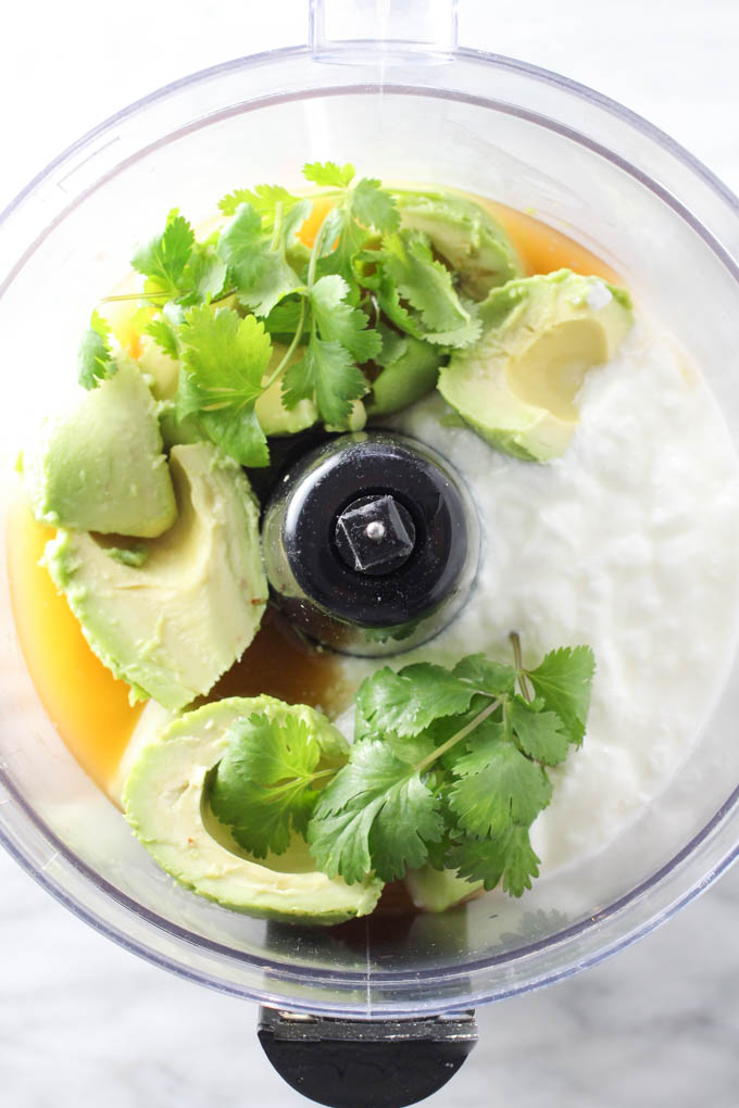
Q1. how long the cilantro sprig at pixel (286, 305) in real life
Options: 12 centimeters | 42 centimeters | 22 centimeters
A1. 12 centimeters

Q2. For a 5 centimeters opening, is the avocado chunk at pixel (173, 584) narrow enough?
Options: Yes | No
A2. No

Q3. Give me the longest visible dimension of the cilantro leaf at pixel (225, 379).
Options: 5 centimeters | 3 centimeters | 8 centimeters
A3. 5 centimeters

